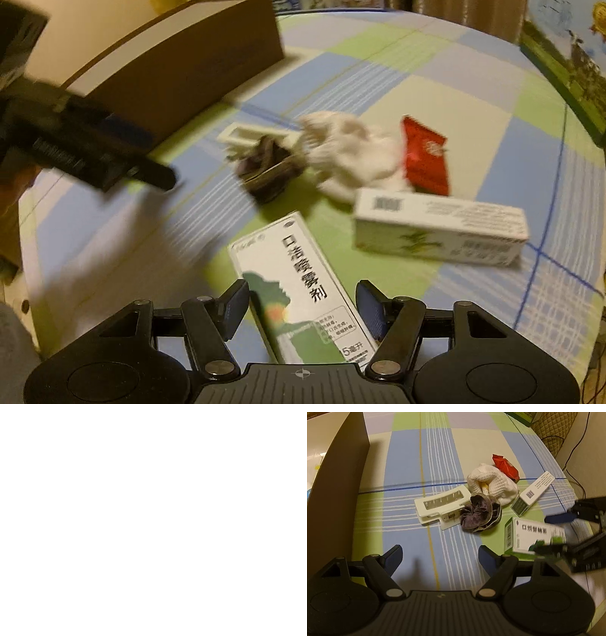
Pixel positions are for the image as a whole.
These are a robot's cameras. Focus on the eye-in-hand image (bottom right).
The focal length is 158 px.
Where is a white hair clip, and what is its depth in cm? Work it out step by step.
Position in the image: (442, 506)
Opposite edges: (440, 493), (451, 526)
Size in pixels = sqrt((451 - 440)**2 + (526 - 493)**2) = 35 px
True size ~ 5.2 cm
Distance = focal length * true size / size in pixels = 158 * 5.2 / 35 = 23.5 cm
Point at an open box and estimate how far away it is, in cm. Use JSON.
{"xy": [332, 493], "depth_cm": 15.1}
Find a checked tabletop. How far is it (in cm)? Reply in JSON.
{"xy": [436, 445], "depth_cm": 32.1}
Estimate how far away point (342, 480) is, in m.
0.178
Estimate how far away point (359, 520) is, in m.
0.225
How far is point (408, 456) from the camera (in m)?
0.296
